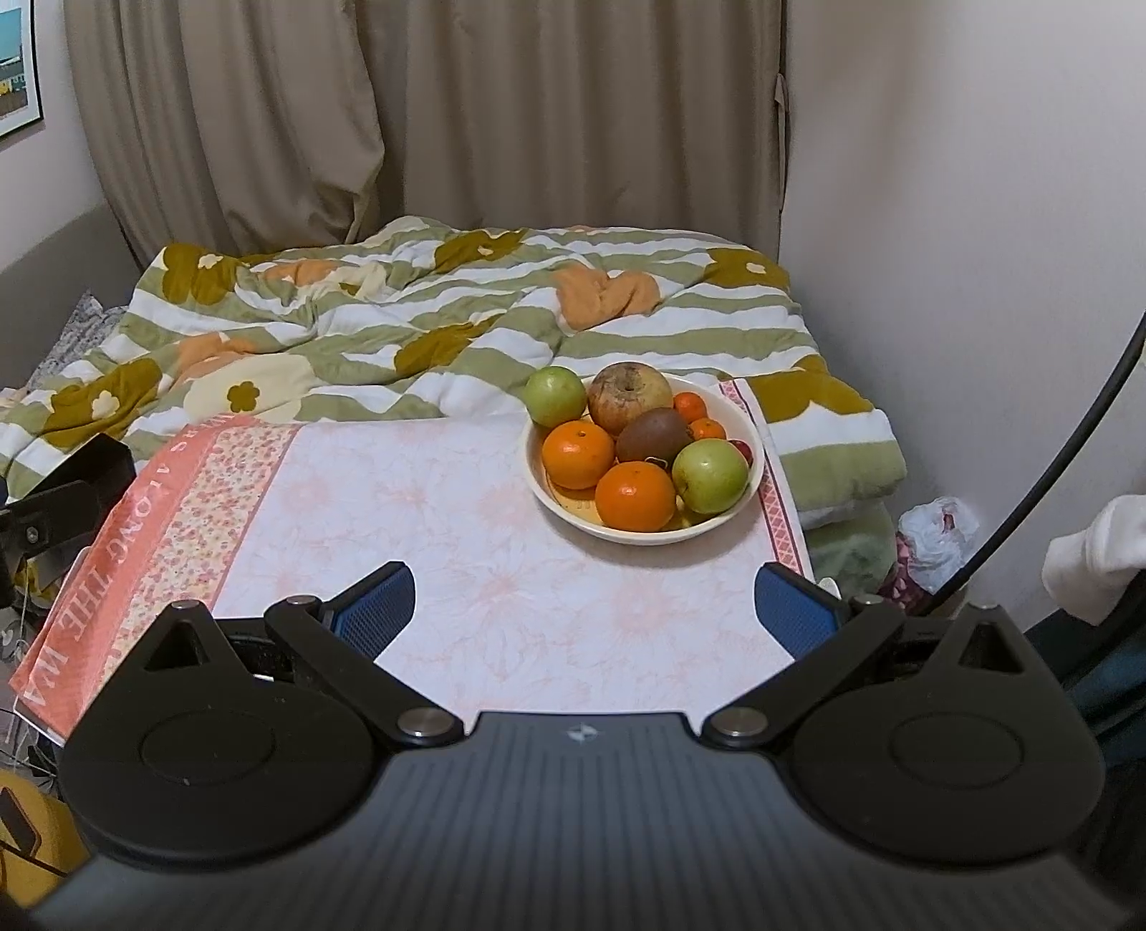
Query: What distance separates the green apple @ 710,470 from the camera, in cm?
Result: 37.0
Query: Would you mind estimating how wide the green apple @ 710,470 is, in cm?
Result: 5.3
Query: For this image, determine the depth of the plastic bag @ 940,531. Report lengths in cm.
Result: 69.6
